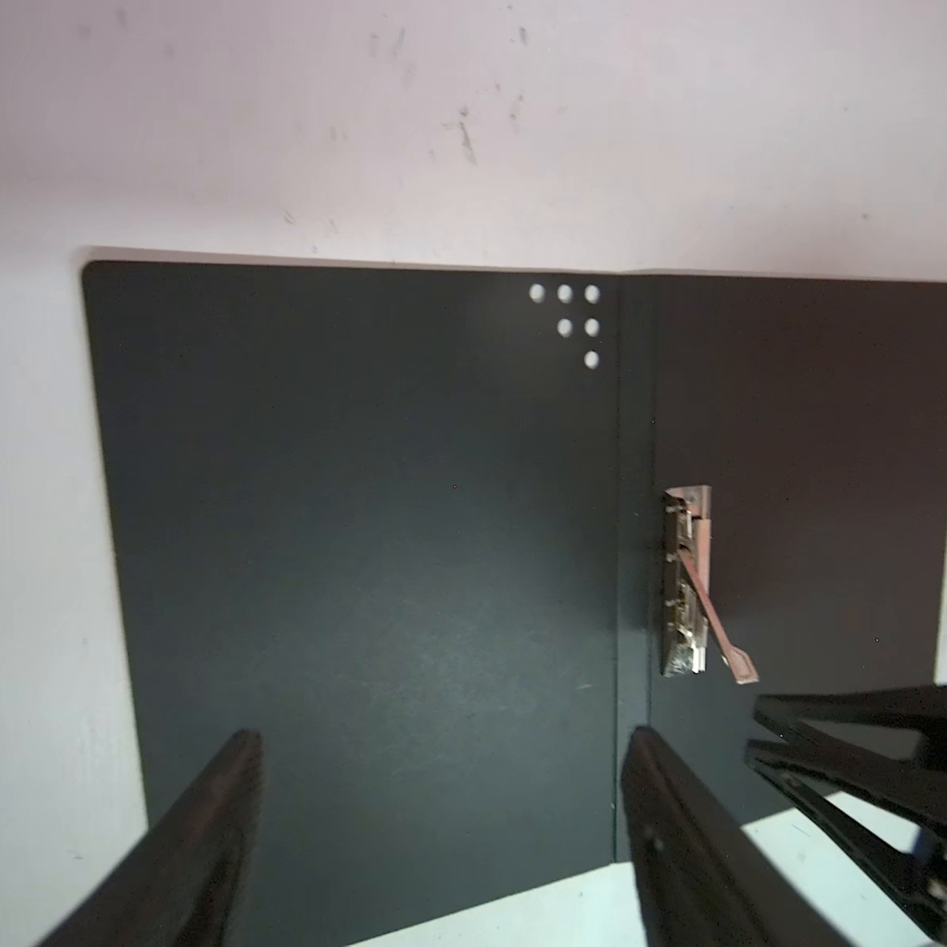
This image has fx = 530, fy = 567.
how much further forward from the fingertips to the metal clip
Answer in centimeters. Digits only.
16.4
Sideways, where's the metal clip compared to the fingertips (centimeters)?
right: 14.6
